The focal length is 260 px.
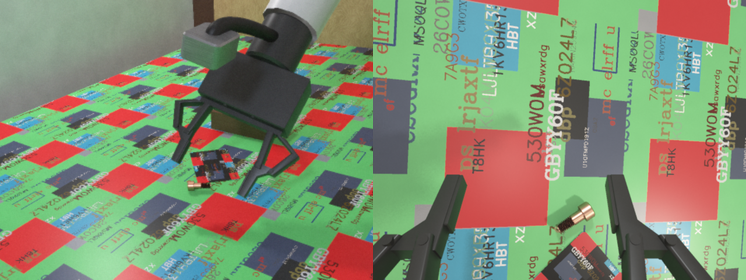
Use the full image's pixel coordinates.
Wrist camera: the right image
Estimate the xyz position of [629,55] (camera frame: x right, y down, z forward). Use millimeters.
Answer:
(54, -65, 204)

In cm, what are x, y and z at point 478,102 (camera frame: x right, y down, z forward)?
(-5.4, -2.5, 17.7)

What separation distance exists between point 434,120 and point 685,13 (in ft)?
0.686

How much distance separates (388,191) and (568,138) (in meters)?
0.121

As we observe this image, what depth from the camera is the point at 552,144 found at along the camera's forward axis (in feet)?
0.626

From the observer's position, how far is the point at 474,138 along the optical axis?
6.98 inches

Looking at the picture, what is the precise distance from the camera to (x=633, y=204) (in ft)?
0.684

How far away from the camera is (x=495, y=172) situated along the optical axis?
181 millimetres

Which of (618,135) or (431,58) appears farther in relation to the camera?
(618,135)

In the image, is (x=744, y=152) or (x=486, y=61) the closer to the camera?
(x=486, y=61)

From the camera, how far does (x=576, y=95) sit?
19.4 centimetres

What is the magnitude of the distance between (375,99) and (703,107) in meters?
0.241

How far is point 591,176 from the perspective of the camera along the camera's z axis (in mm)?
199

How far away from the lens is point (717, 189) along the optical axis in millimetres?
228

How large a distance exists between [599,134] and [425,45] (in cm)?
13.1

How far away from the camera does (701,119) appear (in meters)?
0.222

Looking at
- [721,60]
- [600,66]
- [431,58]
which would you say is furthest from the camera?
[721,60]

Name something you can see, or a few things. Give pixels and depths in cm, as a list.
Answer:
- bolt (577,217): 18.7 cm
